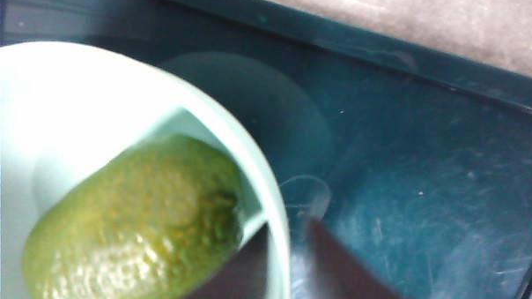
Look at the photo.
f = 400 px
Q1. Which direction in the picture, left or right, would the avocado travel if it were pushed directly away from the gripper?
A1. left

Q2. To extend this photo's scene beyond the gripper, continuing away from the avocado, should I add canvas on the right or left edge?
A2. right

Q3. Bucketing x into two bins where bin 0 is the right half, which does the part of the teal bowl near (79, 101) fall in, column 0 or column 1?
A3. column 1

